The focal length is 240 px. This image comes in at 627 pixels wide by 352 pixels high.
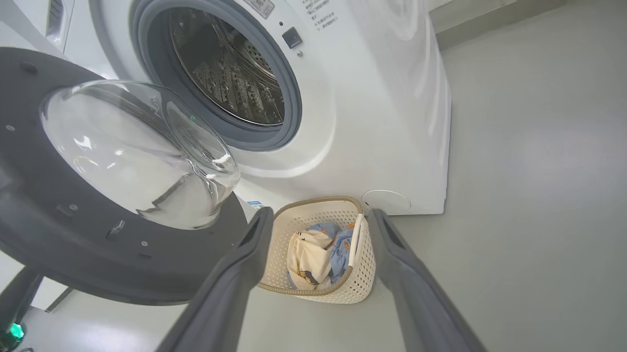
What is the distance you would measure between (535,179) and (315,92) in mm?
487

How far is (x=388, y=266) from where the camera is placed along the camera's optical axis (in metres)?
0.085

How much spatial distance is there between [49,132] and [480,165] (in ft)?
2.532

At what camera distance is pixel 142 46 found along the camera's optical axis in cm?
43.5

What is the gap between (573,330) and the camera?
13.07 inches

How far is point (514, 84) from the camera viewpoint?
651mm

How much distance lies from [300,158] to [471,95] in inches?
22.91

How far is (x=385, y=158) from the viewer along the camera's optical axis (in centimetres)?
44.1

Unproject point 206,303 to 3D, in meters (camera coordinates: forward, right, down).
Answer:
(0.064, -0.029, 0.029)

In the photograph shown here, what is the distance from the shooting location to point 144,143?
0.324 m

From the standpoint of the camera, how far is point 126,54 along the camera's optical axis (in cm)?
46.8

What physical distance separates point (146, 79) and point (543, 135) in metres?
0.883

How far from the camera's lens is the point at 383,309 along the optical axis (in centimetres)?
51.0

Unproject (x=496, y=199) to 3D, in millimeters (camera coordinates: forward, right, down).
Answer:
(508, 395, 9)

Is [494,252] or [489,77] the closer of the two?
[494,252]

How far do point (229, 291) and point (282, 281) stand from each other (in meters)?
0.622

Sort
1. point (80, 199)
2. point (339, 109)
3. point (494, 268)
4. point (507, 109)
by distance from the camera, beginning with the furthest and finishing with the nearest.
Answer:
point (507, 109), point (494, 268), point (339, 109), point (80, 199)

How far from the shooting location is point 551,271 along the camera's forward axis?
1.270ft

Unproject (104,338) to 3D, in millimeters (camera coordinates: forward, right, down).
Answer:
(983, -885, 613)

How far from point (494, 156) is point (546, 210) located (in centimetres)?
17.4

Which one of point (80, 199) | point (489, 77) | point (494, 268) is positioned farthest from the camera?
point (489, 77)

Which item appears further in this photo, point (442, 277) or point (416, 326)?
point (442, 277)

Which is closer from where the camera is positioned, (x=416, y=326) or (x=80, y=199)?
(x=416, y=326)
